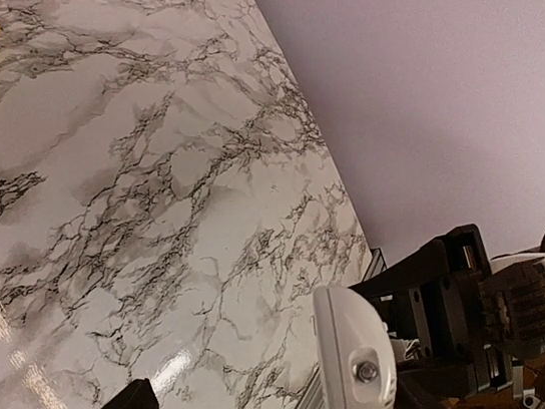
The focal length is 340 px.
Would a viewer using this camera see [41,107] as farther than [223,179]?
No

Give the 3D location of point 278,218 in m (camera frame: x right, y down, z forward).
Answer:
(0.008, 0.019, 0.488)

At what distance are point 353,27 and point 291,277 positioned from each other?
50.6 cm

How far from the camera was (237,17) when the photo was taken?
0.568 meters

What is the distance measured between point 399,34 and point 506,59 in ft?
0.710

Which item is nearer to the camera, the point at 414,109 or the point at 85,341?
the point at 85,341

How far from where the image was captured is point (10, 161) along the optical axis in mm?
215

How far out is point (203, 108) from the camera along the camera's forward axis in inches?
16.69

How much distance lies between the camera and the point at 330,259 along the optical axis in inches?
22.71

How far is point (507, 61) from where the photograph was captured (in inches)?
19.51

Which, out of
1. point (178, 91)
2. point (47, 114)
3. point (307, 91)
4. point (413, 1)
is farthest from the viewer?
point (307, 91)

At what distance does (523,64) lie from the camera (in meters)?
0.481

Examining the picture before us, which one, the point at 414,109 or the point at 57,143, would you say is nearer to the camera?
the point at 57,143

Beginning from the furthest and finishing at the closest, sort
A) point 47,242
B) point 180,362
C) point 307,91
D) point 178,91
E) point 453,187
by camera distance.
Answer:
point 307,91
point 453,187
point 178,91
point 180,362
point 47,242

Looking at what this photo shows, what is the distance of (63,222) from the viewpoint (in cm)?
24.3

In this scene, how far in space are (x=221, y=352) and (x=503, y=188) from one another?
610 mm

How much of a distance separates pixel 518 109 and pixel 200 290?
0.635m

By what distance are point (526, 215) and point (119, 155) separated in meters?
0.729

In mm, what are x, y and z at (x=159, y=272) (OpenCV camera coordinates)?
(-108, 64, 306)

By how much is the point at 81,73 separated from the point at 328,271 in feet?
1.528

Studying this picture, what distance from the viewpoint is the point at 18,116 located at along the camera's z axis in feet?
0.746

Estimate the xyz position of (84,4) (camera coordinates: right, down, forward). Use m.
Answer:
(-0.214, -0.234, 0.304)

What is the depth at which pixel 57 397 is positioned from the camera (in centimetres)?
19.1
